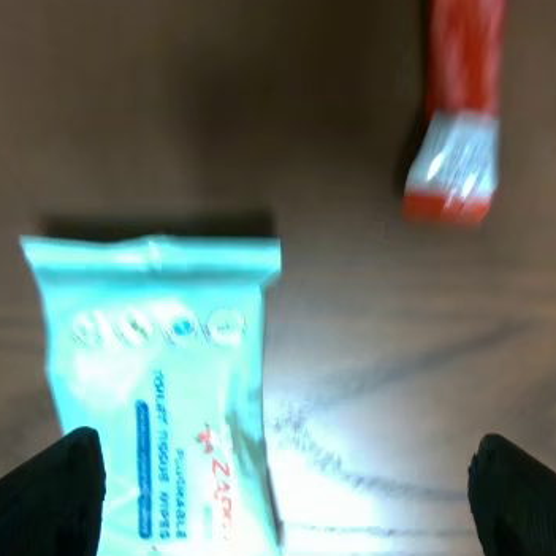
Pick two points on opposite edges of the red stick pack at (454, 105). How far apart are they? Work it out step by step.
Real span ≈ 2.6 cm
Edge pixels: (423, 102), (497, 110)
Span in pixels = sqrt((497 - 423)^2 + (110 - 102)^2) = 74 px
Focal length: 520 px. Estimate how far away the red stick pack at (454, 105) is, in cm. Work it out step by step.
Depth = focal length * real span / span in pixels = 520 * 2.6 / 74 = 18.3 cm
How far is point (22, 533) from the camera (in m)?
0.068
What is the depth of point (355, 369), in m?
0.199
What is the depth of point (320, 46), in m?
0.182
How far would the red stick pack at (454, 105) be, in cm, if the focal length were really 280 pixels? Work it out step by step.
Depth = focal length * real span / span in pixels = 280 * 2.6 / 74 = 9.8 cm
